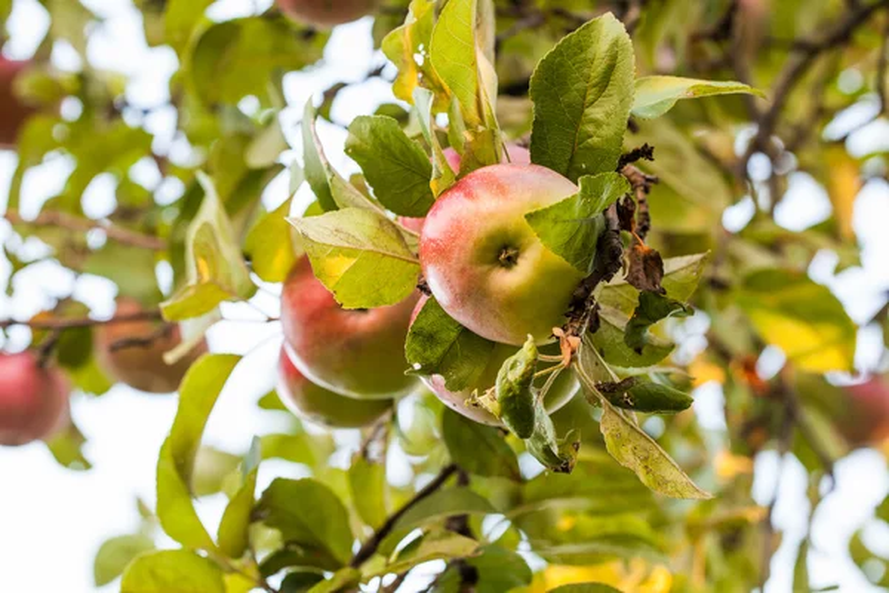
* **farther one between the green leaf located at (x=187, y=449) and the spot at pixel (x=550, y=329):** The green leaf located at (x=187, y=449)
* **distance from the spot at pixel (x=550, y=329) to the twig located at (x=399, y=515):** 0.240 meters
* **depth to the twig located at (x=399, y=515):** 0.751 meters
